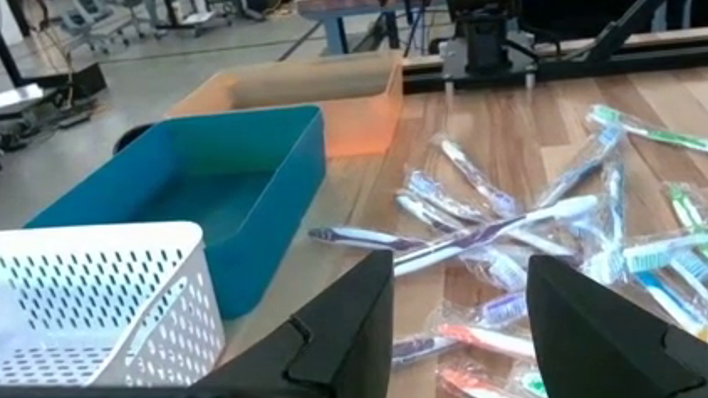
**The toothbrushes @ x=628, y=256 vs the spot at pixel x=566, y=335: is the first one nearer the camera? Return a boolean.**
False

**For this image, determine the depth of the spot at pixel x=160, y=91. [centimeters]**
413.9

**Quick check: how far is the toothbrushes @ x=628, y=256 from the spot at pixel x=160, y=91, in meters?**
4.205

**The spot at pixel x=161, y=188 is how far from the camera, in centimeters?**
59.9

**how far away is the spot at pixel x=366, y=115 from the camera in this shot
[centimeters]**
59.2

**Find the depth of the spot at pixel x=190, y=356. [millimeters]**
328

